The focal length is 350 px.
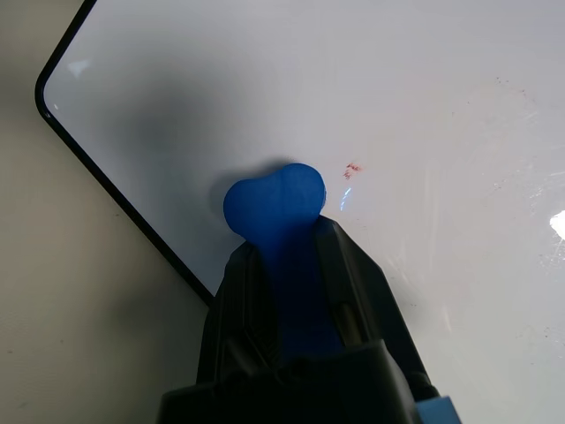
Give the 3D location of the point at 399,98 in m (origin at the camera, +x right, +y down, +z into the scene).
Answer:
(0.049, -0.045, 0.139)

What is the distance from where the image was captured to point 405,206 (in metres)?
0.14

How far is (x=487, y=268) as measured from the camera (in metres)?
0.14

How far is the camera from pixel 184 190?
0.16 metres

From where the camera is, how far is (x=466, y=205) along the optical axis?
0.460ft

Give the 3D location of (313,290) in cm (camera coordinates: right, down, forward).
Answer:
(1.3, 2.8, 12.4)

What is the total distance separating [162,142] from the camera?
15.6 cm

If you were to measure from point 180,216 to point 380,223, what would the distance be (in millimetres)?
89

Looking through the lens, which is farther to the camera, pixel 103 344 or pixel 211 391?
pixel 103 344

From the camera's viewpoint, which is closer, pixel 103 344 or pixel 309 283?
pixel 309 283

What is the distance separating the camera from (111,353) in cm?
17.2

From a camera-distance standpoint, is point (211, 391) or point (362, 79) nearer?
point (211, 391)

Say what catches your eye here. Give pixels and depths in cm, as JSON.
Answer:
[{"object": "eraser", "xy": [273, 200], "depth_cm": 12.2}]

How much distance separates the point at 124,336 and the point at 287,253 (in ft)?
0.34

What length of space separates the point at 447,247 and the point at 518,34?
0.278 feet

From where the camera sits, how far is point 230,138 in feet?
0.50

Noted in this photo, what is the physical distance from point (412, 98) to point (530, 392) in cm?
13.5

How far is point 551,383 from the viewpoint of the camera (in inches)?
5.74
